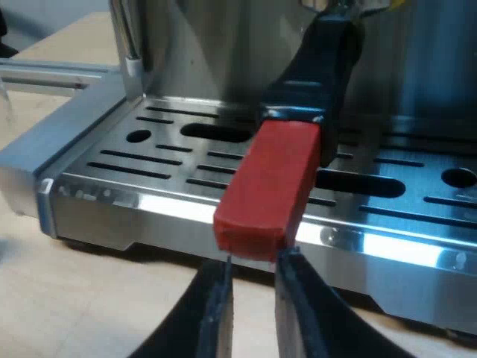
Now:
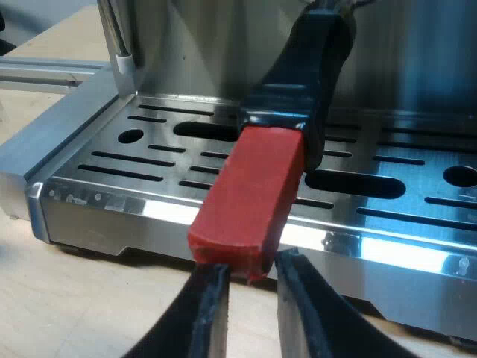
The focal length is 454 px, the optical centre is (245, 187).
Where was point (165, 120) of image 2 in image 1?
[173, 121]
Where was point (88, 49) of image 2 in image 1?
[93, 54]
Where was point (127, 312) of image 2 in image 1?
[131, 306]
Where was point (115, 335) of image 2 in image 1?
[120, 328]
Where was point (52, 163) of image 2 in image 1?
[61, 160]
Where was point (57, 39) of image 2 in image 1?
[63, 44]
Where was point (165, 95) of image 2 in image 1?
[171, 98]
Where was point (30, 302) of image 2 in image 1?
[36, 295]
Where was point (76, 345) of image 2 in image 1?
[81, 336]
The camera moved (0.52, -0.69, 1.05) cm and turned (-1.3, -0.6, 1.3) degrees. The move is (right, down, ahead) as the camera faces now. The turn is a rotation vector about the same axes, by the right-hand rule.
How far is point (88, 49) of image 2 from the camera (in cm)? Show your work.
Match in image 1: (93, 54)
Lens distortion: small
Without the rotation = (93, 54) rotated by (1.3, 0.6, -1.3) degrees = (94, 47)
Parallax in x = 94 − 88 = 6 px, too small to triangulate
Depth by eye ≈ 65.9 cm
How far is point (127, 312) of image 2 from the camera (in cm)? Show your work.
Match in image 1: (131, 306)
Lens distortion: small
Without the rotation = (131, 306) rotated by (1.3, 0.6, -1.3) degrees = (139, 297)
Parallax in y = 297 − 312 = -15 px
Pixels from centre = 297 − 187 = 110 px
Depth = (focal length × move down − pixels from centre × move ahead) / parallax = (454 × (-0.69) − 110 × 1.05) / (-15) = (-313.26 − 115.5) / (-15) = -428.76 / (-15) = 28.6 cm
